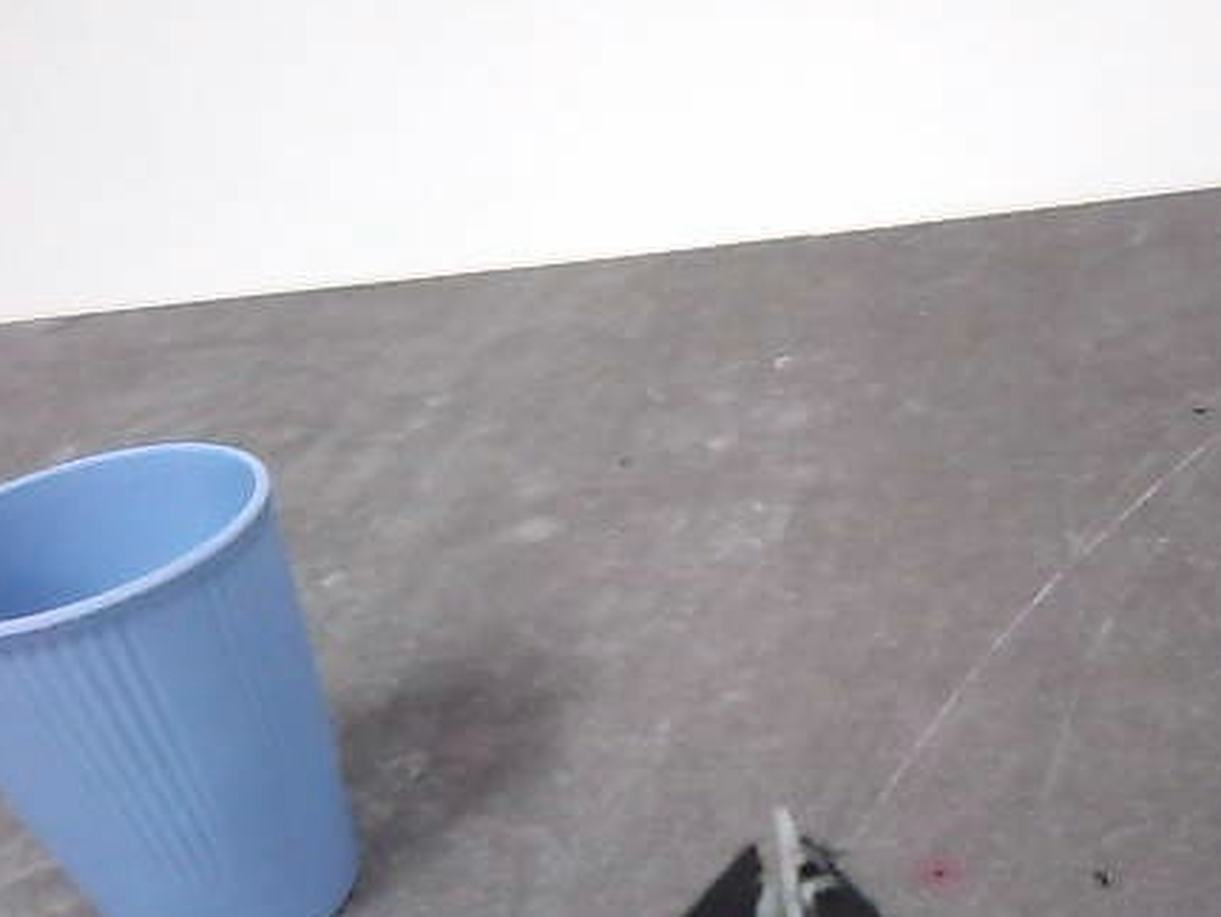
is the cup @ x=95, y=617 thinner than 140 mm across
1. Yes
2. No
1
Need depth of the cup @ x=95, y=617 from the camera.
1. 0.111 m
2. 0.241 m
2
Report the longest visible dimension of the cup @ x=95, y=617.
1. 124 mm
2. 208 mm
1
